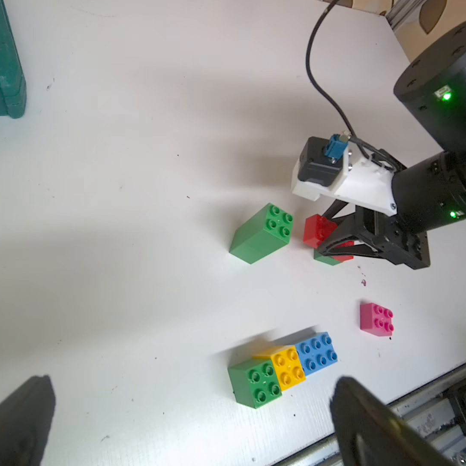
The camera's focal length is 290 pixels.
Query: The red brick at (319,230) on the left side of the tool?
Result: No
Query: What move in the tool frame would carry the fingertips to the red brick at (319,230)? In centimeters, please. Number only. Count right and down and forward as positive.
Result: [15.9, 7.6, 25.9]
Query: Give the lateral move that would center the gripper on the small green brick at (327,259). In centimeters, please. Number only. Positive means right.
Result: 17.6
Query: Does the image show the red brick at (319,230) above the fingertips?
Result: Yes
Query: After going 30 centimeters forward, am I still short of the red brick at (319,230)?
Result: No
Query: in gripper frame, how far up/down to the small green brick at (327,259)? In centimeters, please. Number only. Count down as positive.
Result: 11.4
